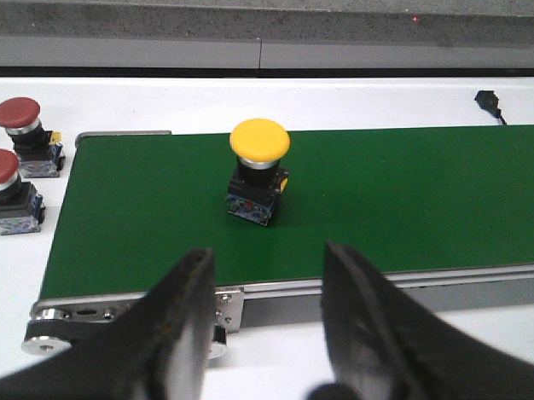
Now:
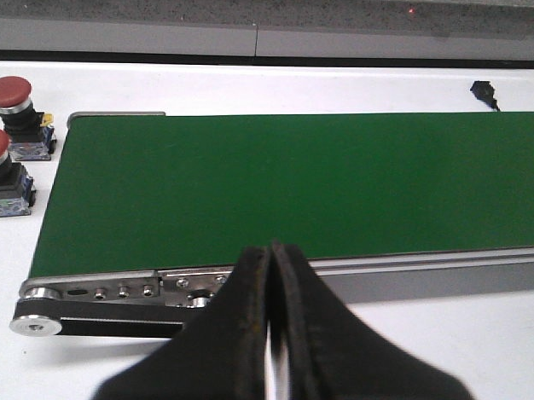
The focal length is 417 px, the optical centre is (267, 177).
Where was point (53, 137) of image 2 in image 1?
[61, 154]
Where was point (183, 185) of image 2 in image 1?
[189, 204]
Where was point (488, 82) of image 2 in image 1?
[492, 91]
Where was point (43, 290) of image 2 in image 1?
[53, 311]
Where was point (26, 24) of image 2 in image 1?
[34, 41]
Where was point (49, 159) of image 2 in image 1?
[58, 175]
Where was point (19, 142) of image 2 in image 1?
[28, 161]
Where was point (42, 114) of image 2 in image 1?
[50, 133]
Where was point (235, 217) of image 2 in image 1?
[240, 235]
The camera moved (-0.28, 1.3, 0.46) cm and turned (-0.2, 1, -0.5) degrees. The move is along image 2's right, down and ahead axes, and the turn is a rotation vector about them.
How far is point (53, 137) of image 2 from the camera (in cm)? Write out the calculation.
In image 1: (61, 154)
Lens distortion: small
With the camera's turn undone = (61, 154) rotated by (0.2, -1, 0.5) degrees = (52, 150)
Parallax in y = 150 - 137 = 13 px
Pixels from centre = 150 - 177 = -27 px
Depth = (focal length × move down - pixels from centre × move ahead) / parallax = (417 × 1.3 - (-27) × 0.46) / 13 = (542.1 - (-12.42)) / 13 = 554.52 / 13 = 42.7 cm
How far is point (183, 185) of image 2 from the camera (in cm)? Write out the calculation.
In image 1: (189, 204)
Lens distortion: small
With the camera's turn undone = (189, 204) rotated by (0.2, -1, 0.5) degrees = (181, 202)
Parallax in y = 202 - 185 = 17 px
Pixels from centre = 202 - 177 = 25 px
Depth = (focal length × move down - pixels from centre × move ahead) / parallax = (417 × 1.3 - 25 × 0.46) / 17 = (542.1 - 11.5) / 17 = 530.6 / 17 = 31.2 cm
